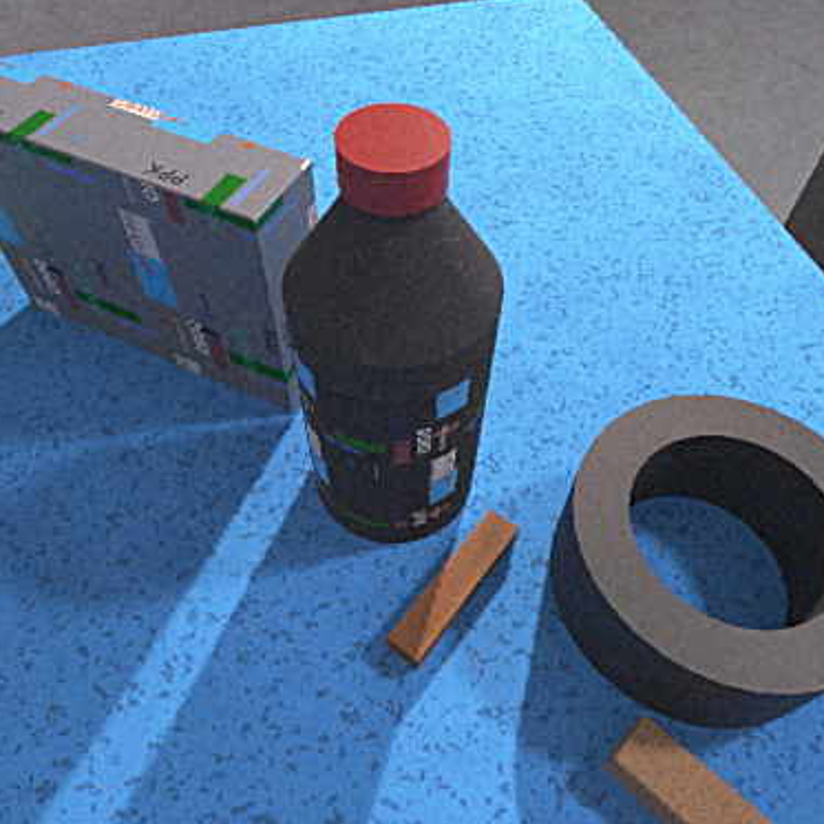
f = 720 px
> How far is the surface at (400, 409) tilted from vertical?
approx. 0 degrees
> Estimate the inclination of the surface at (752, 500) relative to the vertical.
approx. 0 degrees
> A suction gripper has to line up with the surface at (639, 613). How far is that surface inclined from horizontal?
approx. 1 degree
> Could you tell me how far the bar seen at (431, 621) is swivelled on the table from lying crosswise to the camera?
approx. 52 degrees
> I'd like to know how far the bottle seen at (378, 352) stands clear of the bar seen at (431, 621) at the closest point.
approx. 1.2 cm
